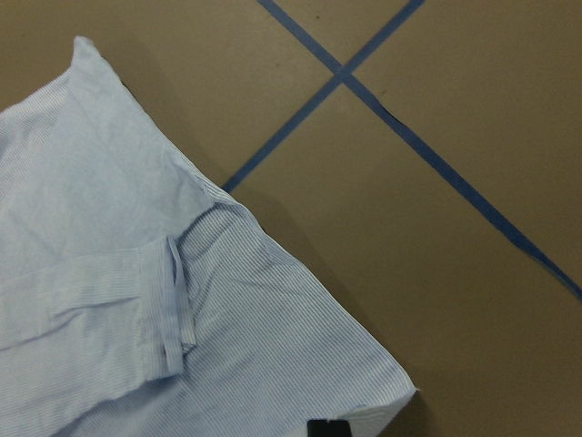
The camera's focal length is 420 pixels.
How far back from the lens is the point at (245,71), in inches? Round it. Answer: About 15 in from the camera.
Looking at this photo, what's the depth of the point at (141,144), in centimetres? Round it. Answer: Depth: 39 cm.
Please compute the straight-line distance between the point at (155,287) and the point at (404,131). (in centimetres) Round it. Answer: Around 25 cm, point to point.
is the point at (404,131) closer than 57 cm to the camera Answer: Yes
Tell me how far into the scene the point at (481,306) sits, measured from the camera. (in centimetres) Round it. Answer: About 30 cm.
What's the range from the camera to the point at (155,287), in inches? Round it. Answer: I'd say 15 in.
